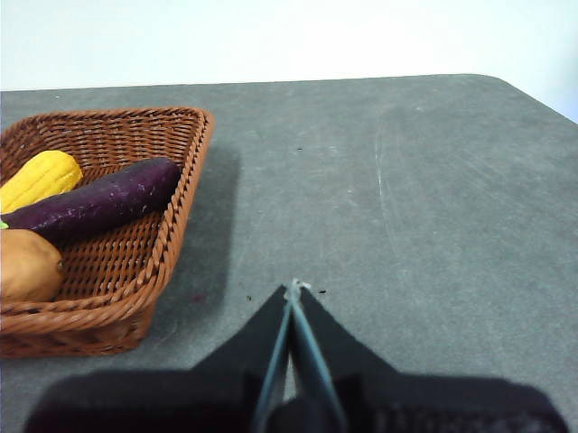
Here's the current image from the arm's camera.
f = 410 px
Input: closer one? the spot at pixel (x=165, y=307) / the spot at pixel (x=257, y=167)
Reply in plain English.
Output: That's the spot at pixel (x=165, y=307).
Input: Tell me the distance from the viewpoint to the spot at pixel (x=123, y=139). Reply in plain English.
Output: 421 millimetres from the camera.
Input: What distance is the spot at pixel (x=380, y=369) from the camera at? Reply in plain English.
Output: It's 80 millimetres away.
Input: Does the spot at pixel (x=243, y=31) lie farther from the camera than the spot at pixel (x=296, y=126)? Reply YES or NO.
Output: YES
